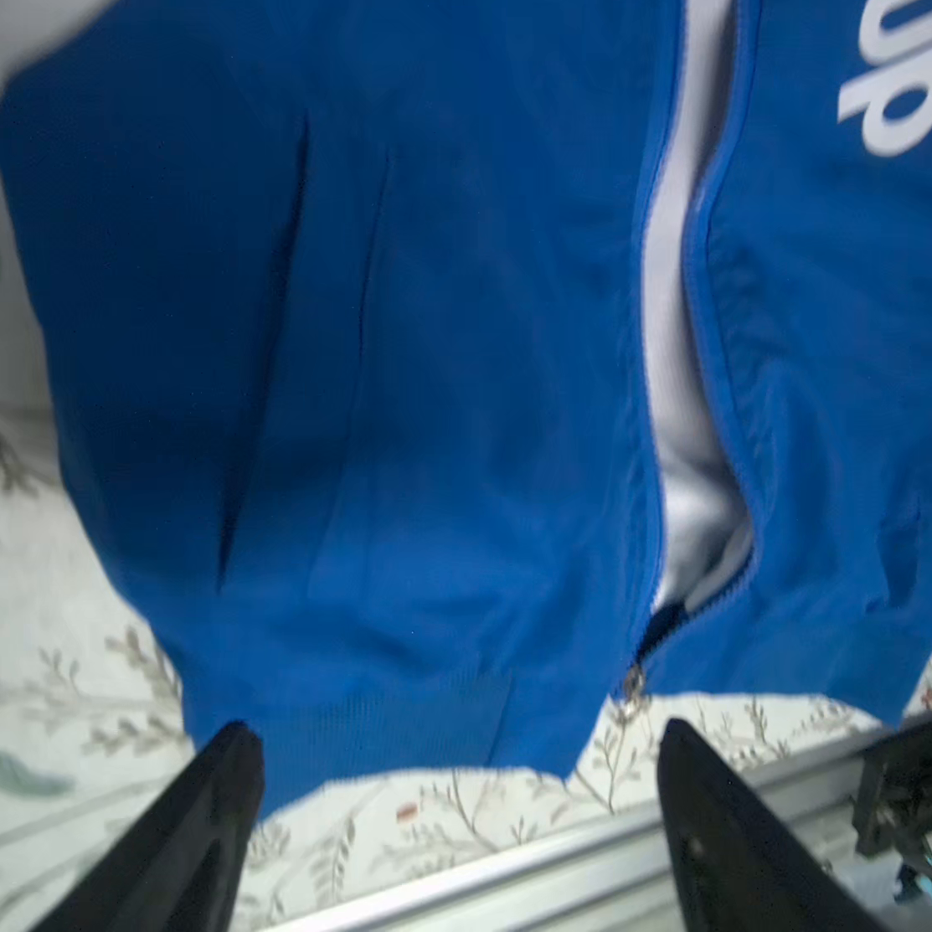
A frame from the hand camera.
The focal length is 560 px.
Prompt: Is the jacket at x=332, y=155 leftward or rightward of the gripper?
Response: The jacket at x=332, y=155? left.

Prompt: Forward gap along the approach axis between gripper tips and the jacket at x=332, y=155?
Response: I'd say 3.5 inches.

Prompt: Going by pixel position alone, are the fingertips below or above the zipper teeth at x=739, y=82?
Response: In the shot, the fingertips are below the zipper teeth at x=739, y=82.

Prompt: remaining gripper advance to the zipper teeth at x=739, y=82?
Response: 5.8 inches from the fingertips.

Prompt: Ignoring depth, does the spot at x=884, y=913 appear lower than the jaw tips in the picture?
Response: Yes.

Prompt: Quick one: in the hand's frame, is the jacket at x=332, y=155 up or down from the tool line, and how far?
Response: 3.2 inches up.

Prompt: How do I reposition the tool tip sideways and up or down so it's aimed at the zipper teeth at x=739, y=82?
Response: 3.7 inches to the right and 3.9 inches up in the end effector's frame.

